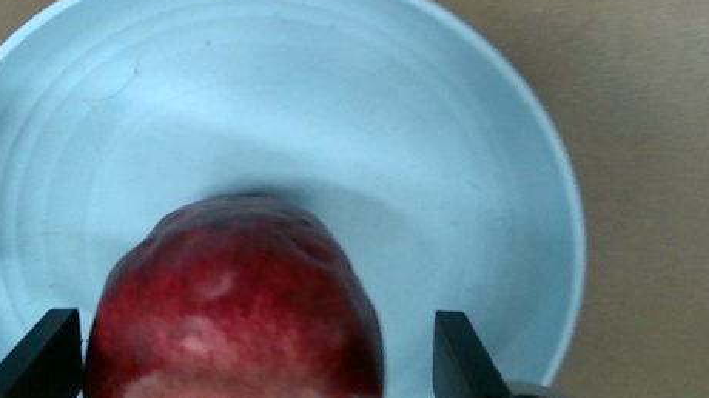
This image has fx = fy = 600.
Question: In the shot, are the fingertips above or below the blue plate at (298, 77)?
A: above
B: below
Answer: B

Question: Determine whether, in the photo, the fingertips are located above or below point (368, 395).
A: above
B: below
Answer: A

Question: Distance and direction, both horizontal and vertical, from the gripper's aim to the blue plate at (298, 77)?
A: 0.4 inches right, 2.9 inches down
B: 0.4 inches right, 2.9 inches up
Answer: B

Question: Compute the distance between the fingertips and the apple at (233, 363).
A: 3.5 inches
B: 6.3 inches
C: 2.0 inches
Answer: C

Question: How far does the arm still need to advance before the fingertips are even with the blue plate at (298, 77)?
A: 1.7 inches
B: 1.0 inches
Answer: B

